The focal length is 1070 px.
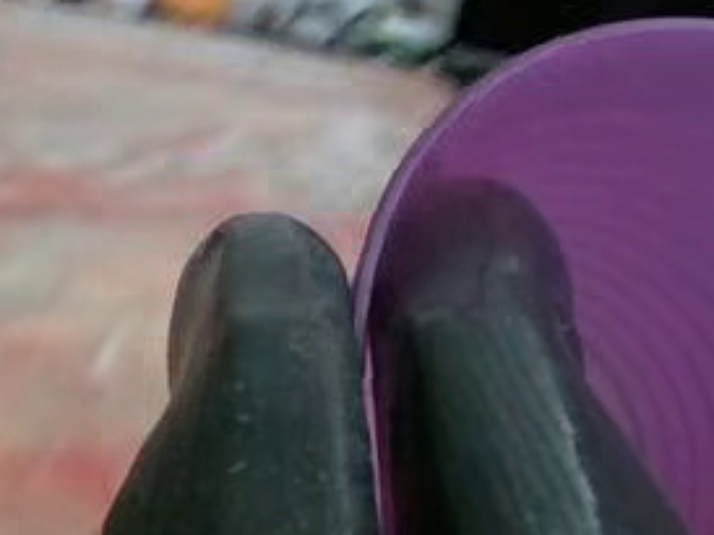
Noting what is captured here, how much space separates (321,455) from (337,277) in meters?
0.024

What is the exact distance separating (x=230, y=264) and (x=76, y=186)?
17.20 inches

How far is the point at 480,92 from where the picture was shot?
9.6 centimetres

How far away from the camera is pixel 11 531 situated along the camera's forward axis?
27.9 cm

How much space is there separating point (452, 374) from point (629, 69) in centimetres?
4.7

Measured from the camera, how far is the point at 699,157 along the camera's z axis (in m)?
0.116

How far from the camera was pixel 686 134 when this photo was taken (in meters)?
0.114

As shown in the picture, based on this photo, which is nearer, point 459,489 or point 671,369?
point 459,489

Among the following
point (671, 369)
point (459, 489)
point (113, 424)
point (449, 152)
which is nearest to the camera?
point (459, 489)

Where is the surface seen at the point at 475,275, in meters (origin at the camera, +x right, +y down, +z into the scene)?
(0.009, 0.001, 0.082)

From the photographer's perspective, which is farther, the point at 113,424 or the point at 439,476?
the point at 113,424

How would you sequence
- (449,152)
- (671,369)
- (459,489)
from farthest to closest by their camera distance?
(671,369), (449,152), (459,489)

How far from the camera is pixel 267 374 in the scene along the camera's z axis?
0.227 ft

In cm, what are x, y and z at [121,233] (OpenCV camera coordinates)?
(-10.6, -1.5, 46.6)

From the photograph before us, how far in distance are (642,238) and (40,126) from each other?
0.494 m

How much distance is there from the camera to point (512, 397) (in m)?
0.067

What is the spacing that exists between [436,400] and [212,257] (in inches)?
1.10

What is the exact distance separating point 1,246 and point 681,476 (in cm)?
35.0

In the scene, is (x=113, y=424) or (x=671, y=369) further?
(x=113, y=424)

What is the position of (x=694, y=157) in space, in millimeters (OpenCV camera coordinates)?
(36, -12, 116)

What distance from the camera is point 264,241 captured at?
88 mm

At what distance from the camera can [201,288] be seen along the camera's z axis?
87 millimetres

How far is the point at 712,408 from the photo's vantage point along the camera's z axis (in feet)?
0.426
